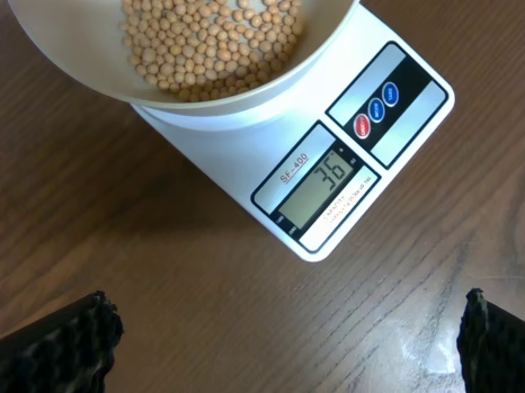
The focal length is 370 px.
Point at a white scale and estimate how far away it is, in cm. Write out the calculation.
Pixel: (305, 167)
Opposite edges: (223, 188), (376, 18)
Apparent span = sqrt((376 - 223)**2 + (188 - 18)**2) = 229 px
True span ~ 15.3 cm
Distance from the camera = focal length * true span / apparent span = 370 * 15.3 / 229 = 24.7 cm
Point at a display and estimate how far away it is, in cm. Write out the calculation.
Pixel: (330, 173)
Opposite edges: (290, 221), (343, 159)
Apparent span = sqrt((343 - 290)**2 + (221 - 159)**2) = 82 px
True span ~ 5.3 cm
Distance from the camera = focal length * true span / apparent span = 370 * 5.3 / 82 = 23.9 cm
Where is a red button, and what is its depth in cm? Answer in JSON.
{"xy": [361, 121], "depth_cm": 24.2}
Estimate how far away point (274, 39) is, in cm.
21.8
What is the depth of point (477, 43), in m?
0.266
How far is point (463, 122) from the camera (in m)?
0.260
